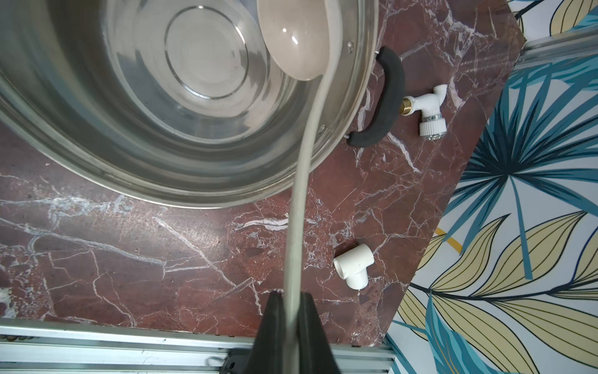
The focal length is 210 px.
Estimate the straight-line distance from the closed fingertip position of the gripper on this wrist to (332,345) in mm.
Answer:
422

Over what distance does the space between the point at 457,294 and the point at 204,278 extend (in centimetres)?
51.5

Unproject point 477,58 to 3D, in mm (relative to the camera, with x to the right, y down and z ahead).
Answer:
(355, -225, 403)

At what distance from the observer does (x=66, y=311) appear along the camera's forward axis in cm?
23.8

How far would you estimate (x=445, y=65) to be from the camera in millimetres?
376

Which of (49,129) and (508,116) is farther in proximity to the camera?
(508,116)

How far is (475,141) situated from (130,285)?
2.157ft

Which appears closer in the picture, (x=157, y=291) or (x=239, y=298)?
(x=157, y=291)

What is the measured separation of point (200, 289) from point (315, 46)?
1.011ft

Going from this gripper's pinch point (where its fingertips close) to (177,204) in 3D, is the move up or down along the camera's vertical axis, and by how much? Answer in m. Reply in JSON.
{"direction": "up", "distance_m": 0.037}

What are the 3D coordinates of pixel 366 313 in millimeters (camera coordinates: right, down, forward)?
(153, 252, 439)

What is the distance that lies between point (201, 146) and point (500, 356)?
1.933 ft

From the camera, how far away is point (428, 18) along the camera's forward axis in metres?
0.339

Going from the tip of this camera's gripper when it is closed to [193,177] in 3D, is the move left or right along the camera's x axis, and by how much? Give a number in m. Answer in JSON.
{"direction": "left", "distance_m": 0.084}

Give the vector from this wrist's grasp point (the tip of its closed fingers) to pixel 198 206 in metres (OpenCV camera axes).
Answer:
(-0.069, -0.035, 0.056)

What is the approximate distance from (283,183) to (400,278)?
41.9 centimetres

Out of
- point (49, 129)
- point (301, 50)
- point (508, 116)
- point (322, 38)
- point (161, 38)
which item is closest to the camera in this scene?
point (49, 129)

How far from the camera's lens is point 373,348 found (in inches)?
19.34

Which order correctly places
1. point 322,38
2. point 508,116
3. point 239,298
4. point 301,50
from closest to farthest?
1. point 322,38
2. point 301,50
3. point 239,298
4. point 508,116

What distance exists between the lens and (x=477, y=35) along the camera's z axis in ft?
1.280

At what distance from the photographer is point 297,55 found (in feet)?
0.623

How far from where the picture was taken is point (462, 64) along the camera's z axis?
0.391m

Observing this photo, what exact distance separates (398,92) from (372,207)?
0.752 ft

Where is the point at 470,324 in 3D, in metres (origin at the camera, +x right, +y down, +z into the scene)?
(0.353, 0.263, 0.419)

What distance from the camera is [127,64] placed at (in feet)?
0.692

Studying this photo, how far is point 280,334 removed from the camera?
0.072 metres

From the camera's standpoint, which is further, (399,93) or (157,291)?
(157,291)
